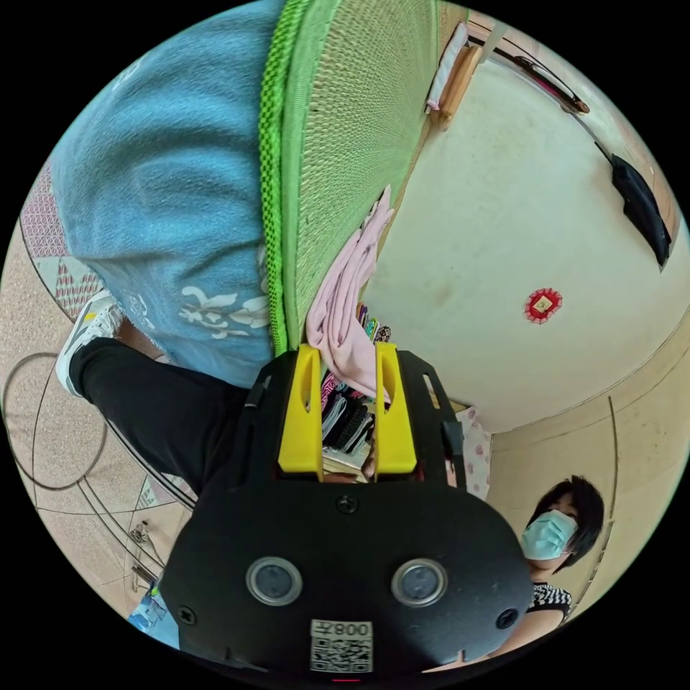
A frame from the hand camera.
The distance between the lens and point (396, 333) is 148.9 centimetres.
The camera's distance to point (398, 440) comes out to 6.9 centimetres.
Of the two, point (497, 482) and point (410, 448), the one nearest the camera is point (410, 448).
Comparing point (451, 251) and point (272, 487), the smaller distance from the camera belongs to point (272, 487).
distance from point (396, 333) to point (398, 440) is roughly 147.3 centimetres
From where the picture was taken, point (346, 430) is about 133.2 centimetres away.
